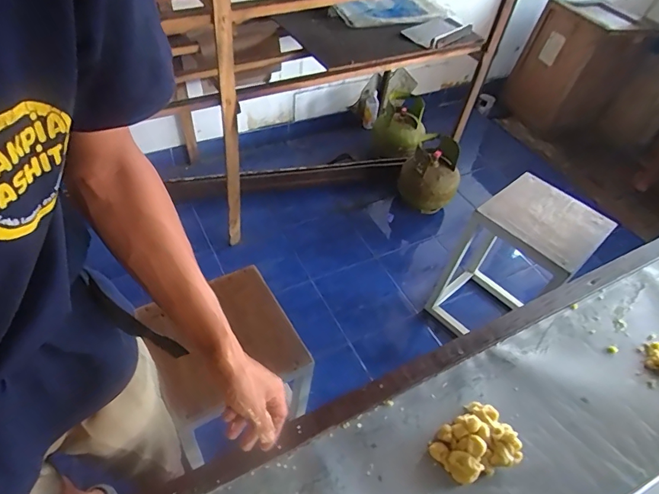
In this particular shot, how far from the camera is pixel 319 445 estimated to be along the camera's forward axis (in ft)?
1.95

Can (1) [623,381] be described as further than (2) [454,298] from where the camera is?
No

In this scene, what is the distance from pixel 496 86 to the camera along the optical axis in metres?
2.52

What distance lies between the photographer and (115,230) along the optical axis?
0.40m

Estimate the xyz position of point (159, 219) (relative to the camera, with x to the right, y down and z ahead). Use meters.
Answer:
(-0.165, -0.026, 0.411)

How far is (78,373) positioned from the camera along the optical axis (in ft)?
1.46

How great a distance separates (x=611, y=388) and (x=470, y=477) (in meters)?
0.30

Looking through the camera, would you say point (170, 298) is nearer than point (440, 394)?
Yes

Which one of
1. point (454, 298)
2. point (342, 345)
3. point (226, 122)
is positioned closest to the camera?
point (226, 122)

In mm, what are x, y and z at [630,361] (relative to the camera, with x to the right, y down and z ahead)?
(499, 192, 740)

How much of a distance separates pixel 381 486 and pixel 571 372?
1.212 ft

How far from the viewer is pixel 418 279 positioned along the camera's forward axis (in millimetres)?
1907

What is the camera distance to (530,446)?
62.7 cm

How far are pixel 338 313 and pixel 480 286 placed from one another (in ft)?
1.87

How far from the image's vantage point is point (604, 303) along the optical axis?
31.88 inches

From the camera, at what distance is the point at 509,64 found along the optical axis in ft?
7.74

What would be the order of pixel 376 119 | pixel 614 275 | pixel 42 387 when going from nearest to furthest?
1. pixel 42 387
2. pixel 614 275
3. pixel 376 119

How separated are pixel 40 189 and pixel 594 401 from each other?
768mm

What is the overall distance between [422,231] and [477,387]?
1267mm

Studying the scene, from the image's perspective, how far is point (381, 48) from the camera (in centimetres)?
159.4

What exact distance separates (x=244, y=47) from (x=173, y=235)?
1482mm

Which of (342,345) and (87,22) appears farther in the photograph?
(342,345)

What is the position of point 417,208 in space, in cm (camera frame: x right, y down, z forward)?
(37.7, -16.3, 190.7)
